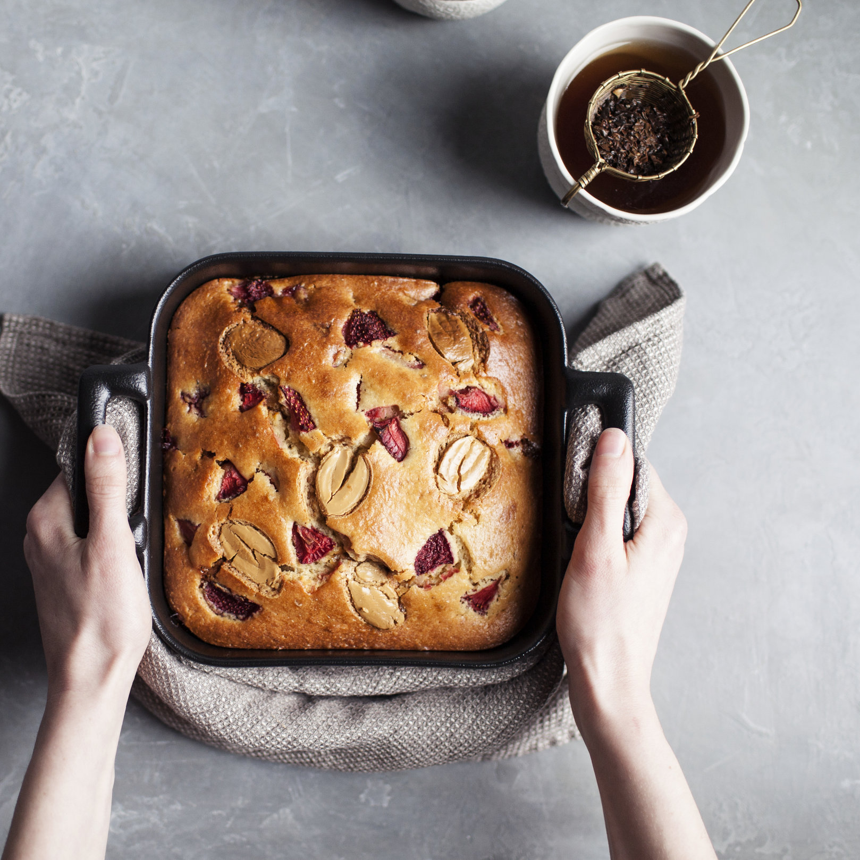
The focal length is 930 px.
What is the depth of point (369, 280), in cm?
46.9
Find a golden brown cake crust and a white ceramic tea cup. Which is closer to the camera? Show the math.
Golden brown cake crust: pixel (351, 464), depth ≈ 44.6 cm
White ceramic tea cup: pixel (621, 41), depth ≈ 49.9 cm
Depths: 44.6 < 49.9
Closer: golden brown cake crust
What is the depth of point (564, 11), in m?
0.547
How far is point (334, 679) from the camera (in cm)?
48.8
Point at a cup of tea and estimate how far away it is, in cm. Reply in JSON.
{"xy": [669, 62], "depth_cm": 50.4}
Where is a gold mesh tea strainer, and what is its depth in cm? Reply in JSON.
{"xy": [664, 103], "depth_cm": 49.3}
